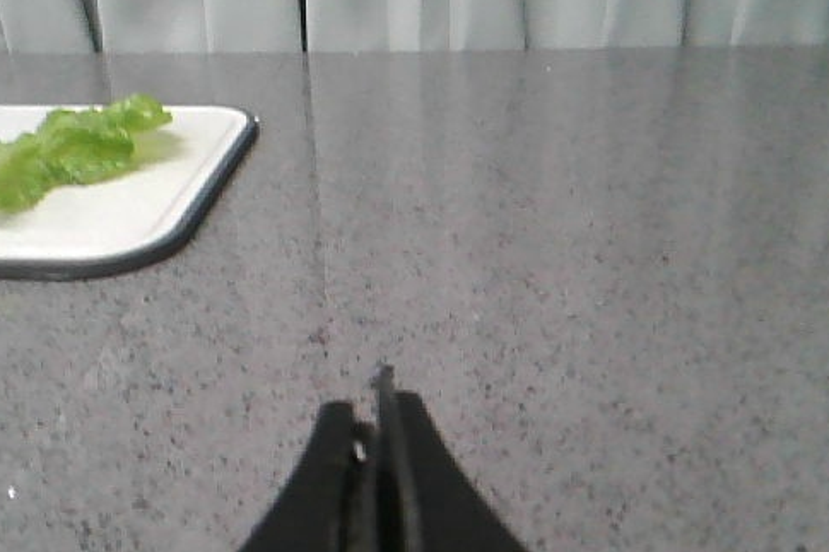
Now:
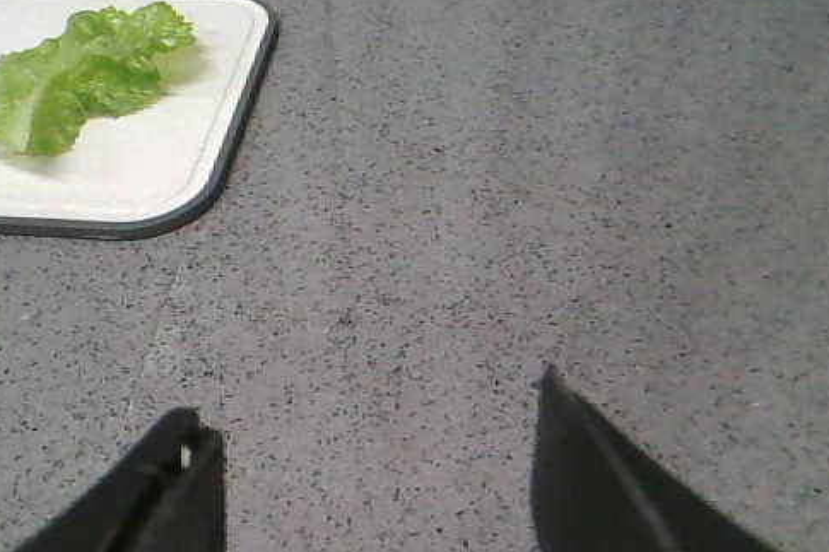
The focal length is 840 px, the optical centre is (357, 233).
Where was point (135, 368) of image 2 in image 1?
[73, 383]
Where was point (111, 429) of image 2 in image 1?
[36, 438]
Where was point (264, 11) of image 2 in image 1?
[244, 115]
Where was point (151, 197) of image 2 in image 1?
[111, 241]
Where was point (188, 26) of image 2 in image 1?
[167, 114]
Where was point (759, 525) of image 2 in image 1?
[814, 510]
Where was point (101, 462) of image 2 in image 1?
[19, 468]
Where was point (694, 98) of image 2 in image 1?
[677, 169]
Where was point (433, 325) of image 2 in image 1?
[414, 341]
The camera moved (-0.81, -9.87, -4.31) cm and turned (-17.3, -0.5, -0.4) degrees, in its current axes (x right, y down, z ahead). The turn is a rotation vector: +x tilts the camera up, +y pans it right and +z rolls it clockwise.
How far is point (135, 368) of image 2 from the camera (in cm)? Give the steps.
In image 1: (73, 383)
Lens distortion: small
Corrected for the turn = (73, 383) rotated by (17.3, 0.5, 0.4) degrees = (83, 125)
Shift in y = 125 - 368 = -243 px
Pixels from centre = 125 - 233 = -108 px
Depth = (focal length * move down - pixels from centre * move ahead) / shift = (840 * (-9.87) - (-108) * (-4.31)) / (-243) = (-8290.8 - 465.48) / (-243) = -8756.28 / (-243) = 36.0 cm
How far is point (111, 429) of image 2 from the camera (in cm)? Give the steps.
In image 1: (36, 438)
Lens distortion: small
Corrected for the turn = (36, 438) rotated by (17.3, 0.5, 0.4) degrees = (52, 178)
Shift in y = 178 - 429 = -251 px
Pixels from centre = 178 - 233 = -55 px
Depth = (focal length * move down - pixels from centre * move ahead) / shift = (840 * (-9.87) - (-55) * (-4.31)) / (-251) = (-8290.8 - 237.05) / (-251) = -8527.85 / (-251) = 34.0 cm
